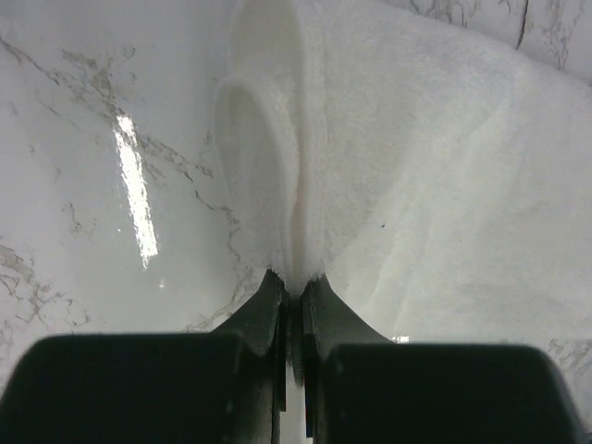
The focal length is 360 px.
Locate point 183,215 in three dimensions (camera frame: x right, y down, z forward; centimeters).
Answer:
(-7.2, -0.5, 22.3)

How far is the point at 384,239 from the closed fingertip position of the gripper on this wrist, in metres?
0.108

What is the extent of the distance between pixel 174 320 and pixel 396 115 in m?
0.198

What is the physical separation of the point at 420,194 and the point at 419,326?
0.374 ft

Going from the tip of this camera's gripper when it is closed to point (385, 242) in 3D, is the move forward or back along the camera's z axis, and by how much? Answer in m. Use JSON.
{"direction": "forward", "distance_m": 0.093}

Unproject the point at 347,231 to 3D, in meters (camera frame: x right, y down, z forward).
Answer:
(0.029, 0.005, 0.229)

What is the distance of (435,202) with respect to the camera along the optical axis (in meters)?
0.243

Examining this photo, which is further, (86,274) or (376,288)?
(376,288)

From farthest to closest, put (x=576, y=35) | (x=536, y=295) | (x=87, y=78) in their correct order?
(x=536, y=295)
(x=576, y=35)
(x=87, y=78)

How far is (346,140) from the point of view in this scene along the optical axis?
214 millimetres

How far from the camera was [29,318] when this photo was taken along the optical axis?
0.729 feet

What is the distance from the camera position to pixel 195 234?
0.753 feet

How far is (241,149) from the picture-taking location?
20.2 centimetres

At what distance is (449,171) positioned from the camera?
0.237 meters

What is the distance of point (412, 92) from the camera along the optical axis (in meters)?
0.212

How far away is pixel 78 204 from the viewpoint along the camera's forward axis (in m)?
0.204

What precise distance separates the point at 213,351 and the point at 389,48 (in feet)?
0.694

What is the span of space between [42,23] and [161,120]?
6.6cm

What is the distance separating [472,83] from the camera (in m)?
0.218

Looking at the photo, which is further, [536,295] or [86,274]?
[536,295]

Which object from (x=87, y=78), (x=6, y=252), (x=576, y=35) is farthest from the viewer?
(x=576, y=35)

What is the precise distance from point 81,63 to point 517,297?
347 mm

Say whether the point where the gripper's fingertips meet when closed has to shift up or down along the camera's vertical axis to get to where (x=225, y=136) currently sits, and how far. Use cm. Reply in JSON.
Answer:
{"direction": "up", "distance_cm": 6.8}

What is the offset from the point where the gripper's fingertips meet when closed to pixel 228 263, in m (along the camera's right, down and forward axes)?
(-0.047, 0.008, 0.094)

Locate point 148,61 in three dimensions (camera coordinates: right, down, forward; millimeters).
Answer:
(-79, -84, 186)

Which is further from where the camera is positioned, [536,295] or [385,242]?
[536,295]

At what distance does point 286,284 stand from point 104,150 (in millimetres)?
146
